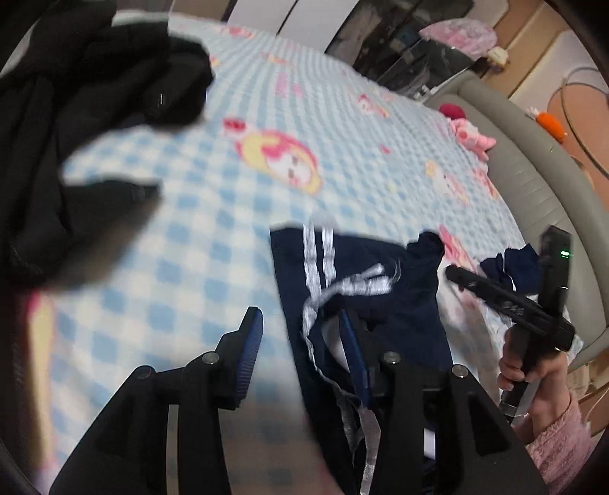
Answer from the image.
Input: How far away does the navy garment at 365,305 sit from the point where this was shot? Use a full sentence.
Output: The camera depth at the navy garment at 365,305 is 0.150 m.
